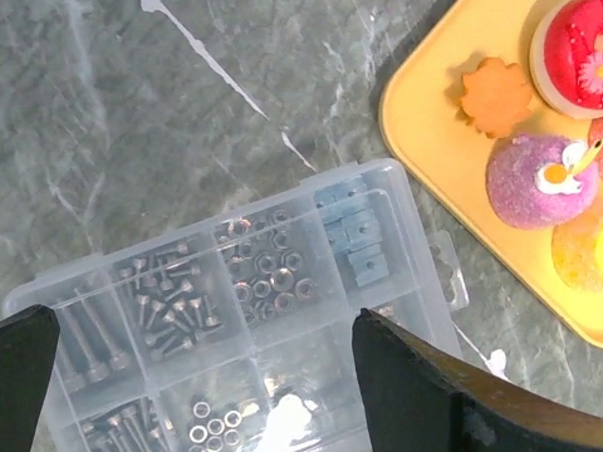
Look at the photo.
If I crop the image to keep only what lies left of the gripper, will the red doughnut still be in the crop?
A) no
B) yes
Answer:
A) no
Would pulling the red doughnut to the left bring it closer to the centre of the photo?
A) yes
B) no
Answer:
A) yes
